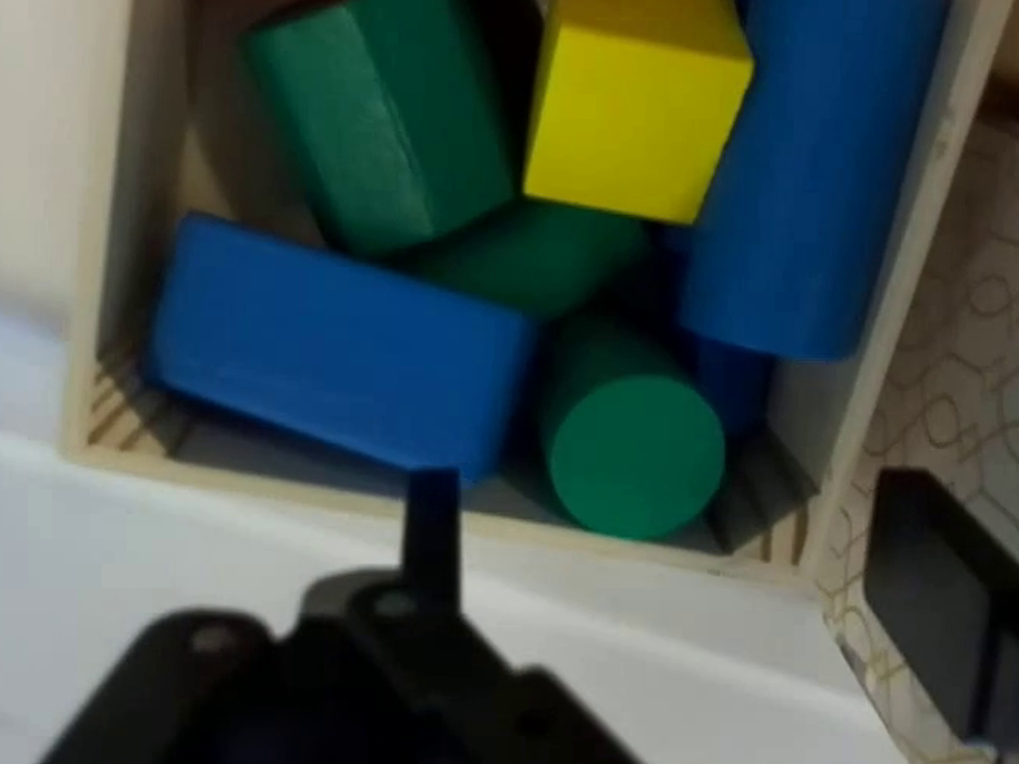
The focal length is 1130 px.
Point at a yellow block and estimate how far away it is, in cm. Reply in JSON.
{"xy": [643, 68], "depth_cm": 17.1}
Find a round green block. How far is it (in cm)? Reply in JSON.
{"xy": [629, 428], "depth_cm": 18.7}
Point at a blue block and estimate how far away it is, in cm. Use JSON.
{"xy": [375, 361], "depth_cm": 18.3}
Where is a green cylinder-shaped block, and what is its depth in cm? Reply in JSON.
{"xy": [541, 253], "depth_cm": 19.5}
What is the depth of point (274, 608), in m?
0.243
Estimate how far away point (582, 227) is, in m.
0.195
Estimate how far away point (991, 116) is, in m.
0.213
